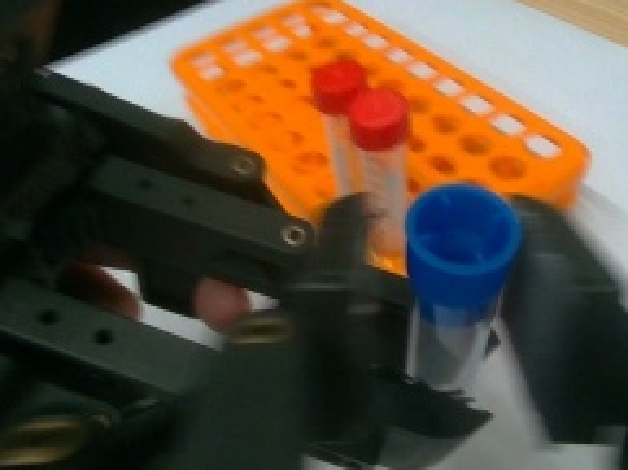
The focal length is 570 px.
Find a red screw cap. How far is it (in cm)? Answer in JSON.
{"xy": [380, 107], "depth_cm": 18.1}
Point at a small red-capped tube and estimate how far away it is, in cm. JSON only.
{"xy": [341, 76], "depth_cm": 19.6}
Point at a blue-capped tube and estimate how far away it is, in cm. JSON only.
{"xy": [463, 229], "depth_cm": 7.4}
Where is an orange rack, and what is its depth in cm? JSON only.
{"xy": [483, 141], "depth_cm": 27.7}
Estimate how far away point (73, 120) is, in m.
0.12
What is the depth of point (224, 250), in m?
0.12
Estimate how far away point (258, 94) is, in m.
0.32
